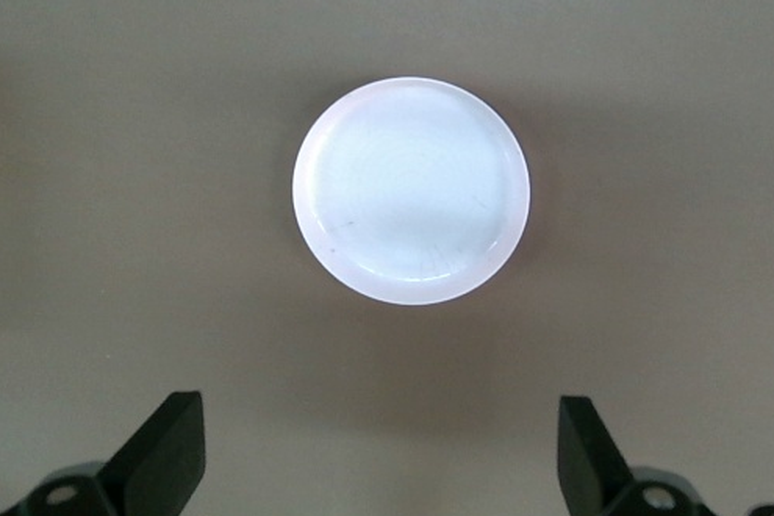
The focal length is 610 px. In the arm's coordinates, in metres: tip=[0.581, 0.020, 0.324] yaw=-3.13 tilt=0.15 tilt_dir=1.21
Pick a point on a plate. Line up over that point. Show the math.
Plate: pixel (410, 172)
Where the gripper would land: (430, 161)
Offset right in the image ≈ -0.016 m
Offset up in the image ≈ -0.010 m
Image right, in the arm's axes = (cos(yaw), sin(yaw)) = (cos(-3.13), sin(-3.13)) = (-1.000, -0.012)
Image up, in the arm's axes = (-sin(yaw), cos(yaw)) = (0.012, -1.000)
Move = offset right × image right + offset up × image up = -0.016 × (-1.000, -0.012) + (-0.010) × (0.012, -1.000) = (0.016, 0.010) m
Goal = tip + move = (0.581, 0.020) + (0.016, 0.010) = (0.597, 0.030) m
Distance to move = √(0.016² + 0.010²) = 0.019 m
Lined up to begin with (within 0.02 m)? 0.019 < 0.02, so yes
